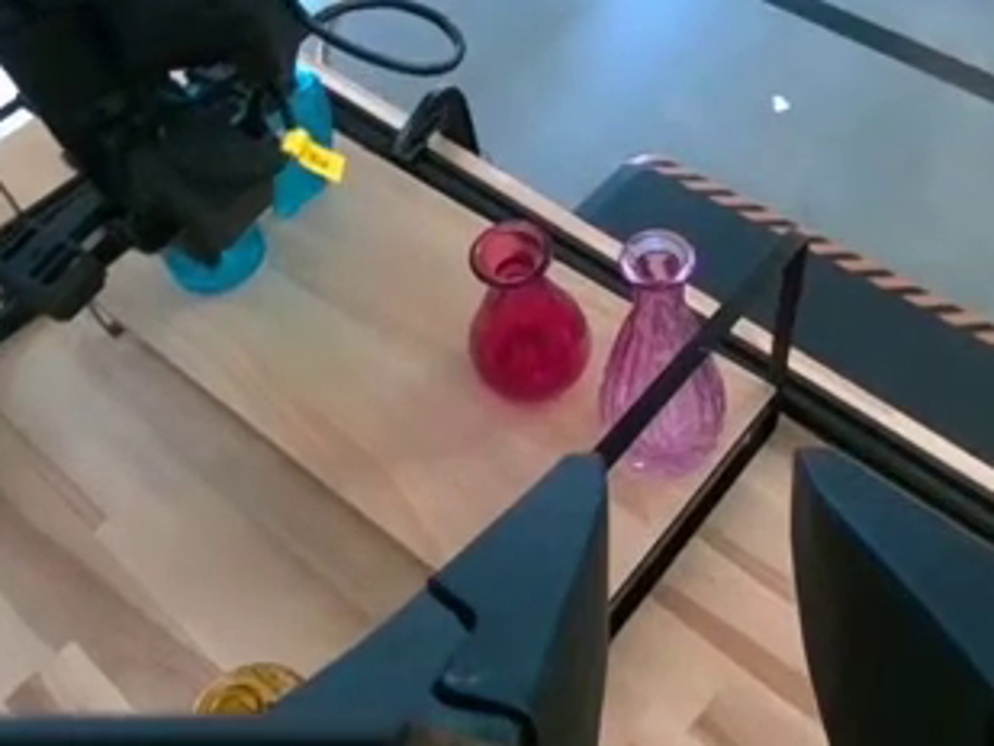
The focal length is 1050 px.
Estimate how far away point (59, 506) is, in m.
0.626
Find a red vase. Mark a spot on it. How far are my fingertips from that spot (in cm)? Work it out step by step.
Where the fingertips would meet: at (707, 493), depth ≈ 10.9 cm
Red vase: at (529, 332), depth ≈ 56.4 cm
Forward = object depth - fingertip depth = 56.4 - 10.9 = 45.5 cm
Right of the fingertips ≈ -5.2 cm
Down from the fingertips ≈ -0.9 cm
Straight-line distance = √(forward² + right² + down²) = √(45.5² + (-5.2)² + (-0.9)²) = 45.8 cm
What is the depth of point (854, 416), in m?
0.618
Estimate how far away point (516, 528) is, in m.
0.085
